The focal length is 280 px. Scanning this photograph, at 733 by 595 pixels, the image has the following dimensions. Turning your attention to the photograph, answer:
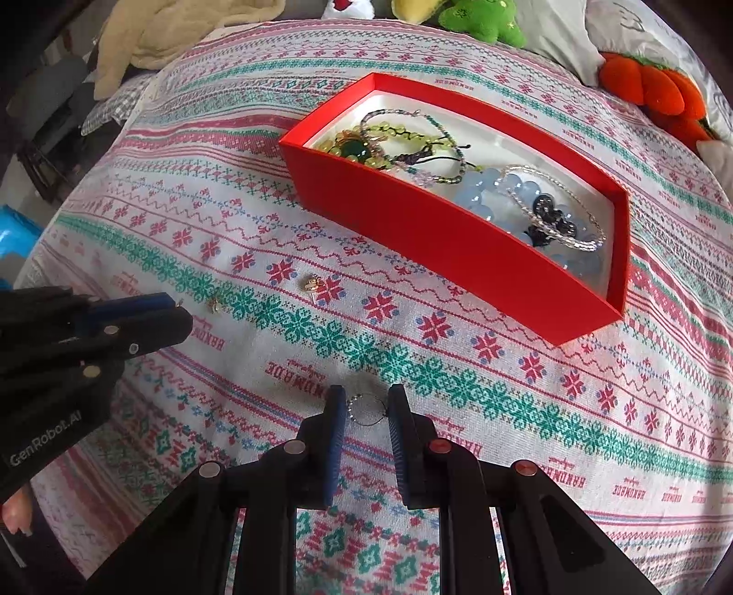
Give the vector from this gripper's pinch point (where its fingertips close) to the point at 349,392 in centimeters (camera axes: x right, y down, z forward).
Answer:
(-1.0, -0.3, 0.0)

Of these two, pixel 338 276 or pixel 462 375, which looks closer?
pixel 462 375

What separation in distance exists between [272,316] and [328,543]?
0.118 m

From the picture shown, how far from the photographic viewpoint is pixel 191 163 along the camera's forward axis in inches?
6.84

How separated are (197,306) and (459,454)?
154 mm

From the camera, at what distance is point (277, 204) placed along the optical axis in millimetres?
170

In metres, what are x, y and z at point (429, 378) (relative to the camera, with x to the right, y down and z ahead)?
(0.029, 0.027, 0.130)

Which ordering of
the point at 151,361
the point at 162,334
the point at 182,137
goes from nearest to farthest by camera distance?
the point at 162,334 < the point at 151,361 < the point at 182,137

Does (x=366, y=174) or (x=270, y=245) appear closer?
(x=366, y=174)

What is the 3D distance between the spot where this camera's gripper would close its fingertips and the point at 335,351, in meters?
0.028

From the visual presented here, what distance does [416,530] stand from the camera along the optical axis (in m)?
0.102

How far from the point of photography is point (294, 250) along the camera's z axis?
155 mm

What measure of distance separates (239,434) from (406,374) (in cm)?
8.7

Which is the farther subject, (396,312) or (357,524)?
(396,312)

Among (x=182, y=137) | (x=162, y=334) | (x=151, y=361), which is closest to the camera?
(x=162, y=334)

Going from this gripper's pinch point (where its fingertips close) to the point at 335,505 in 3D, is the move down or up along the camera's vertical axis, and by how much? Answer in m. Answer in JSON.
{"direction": "down", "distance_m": 0.049}

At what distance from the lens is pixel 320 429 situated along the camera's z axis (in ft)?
0.286

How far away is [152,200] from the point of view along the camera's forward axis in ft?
0.536

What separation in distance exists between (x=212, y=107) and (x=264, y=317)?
269 mm

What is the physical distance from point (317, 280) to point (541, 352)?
0.128 meters

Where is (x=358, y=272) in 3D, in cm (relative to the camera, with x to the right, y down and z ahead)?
(-0.5, -2.6, 15.0)

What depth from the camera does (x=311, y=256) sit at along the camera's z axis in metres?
0.153

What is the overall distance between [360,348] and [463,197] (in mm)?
88

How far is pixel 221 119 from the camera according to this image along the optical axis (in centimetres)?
20.0

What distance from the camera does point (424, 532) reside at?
0.332ft

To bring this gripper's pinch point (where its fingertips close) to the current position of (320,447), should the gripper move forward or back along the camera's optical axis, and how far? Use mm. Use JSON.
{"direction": "back", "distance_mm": 51}

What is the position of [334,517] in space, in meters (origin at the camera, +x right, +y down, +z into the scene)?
(-0.016, 0.091, 0.108)
